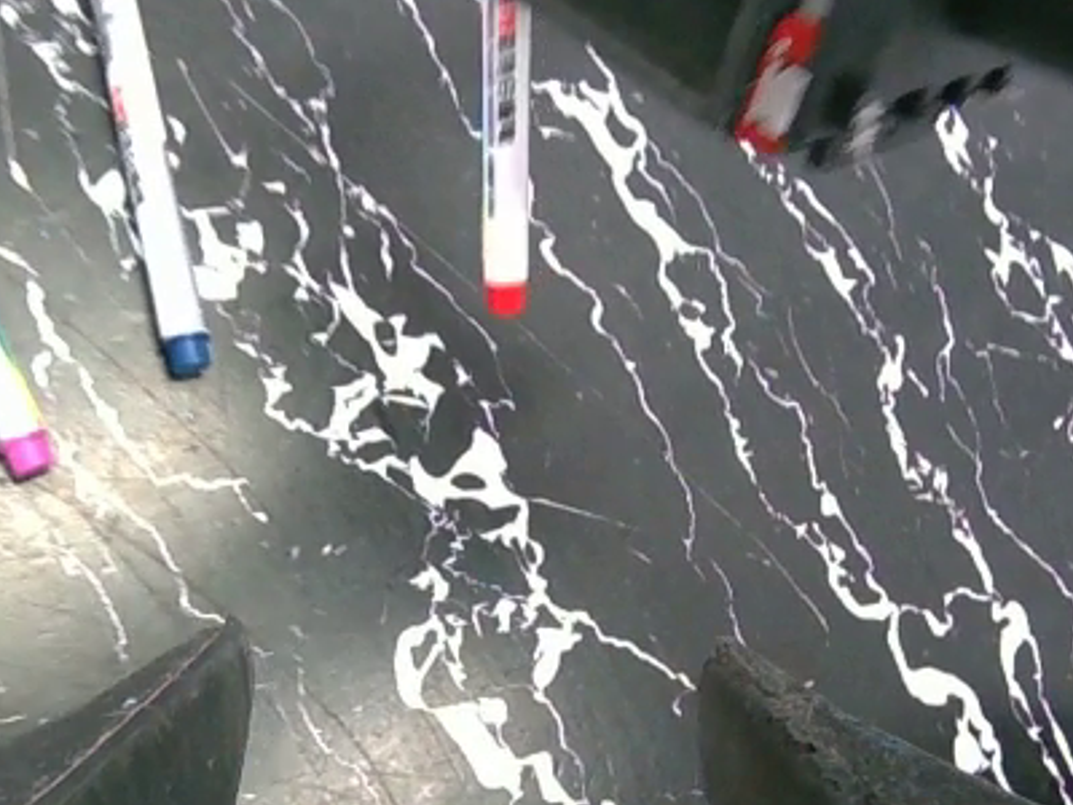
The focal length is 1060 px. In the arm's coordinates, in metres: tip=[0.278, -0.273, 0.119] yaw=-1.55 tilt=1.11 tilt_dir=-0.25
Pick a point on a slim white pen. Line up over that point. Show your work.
Slim white pen: pixel (502, 14)
Where the gripper would land: (253, 678)
Offset right in the image ~ 0.027 m
Offset up in the image ~ 0.133 m
Image right, in the arm's axes = (cos(yaw), sin(yaw)) = (cos(-1.55), sin(-1.55)) = (0.021, -1.000)
Image up, in the arm's axes = (-sin(yaw), cos(yaw)) = (1.000, 0.021)
Move = offset right * image right + offset up * image up = 0.027 * (0.021, -1.000) + 0.133 * (1.000, 0.021) = (0.134, -0.024) m
New position = tip + move = (0.278, -0.273) + (0.134, -0.024) = (0.412, -0.297) m
Distance to move = sqrt(0.134**2 + (-0.024)**2) = 0.136 m
Already lined up (within 0.02 m)? 0.136 >= 0.02, so no
